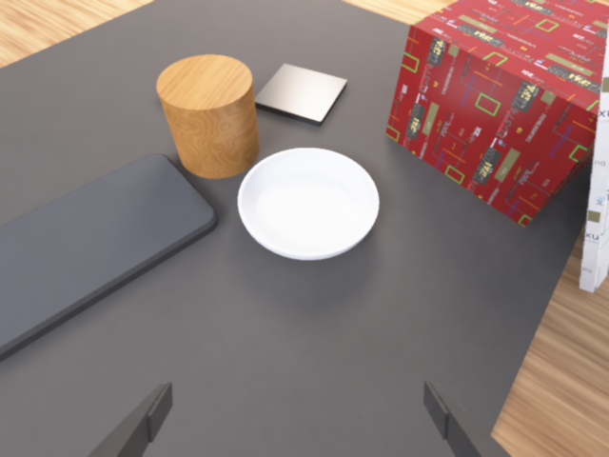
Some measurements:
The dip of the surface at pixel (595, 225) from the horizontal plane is 90°.
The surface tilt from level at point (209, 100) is 0°.
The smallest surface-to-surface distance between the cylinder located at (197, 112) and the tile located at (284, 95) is 0.9 in.
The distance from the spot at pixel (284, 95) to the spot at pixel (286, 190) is 3.6 in.
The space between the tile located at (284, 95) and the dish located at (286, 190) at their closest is 1.6 in.
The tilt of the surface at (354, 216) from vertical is 90°.
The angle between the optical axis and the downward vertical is 36°.
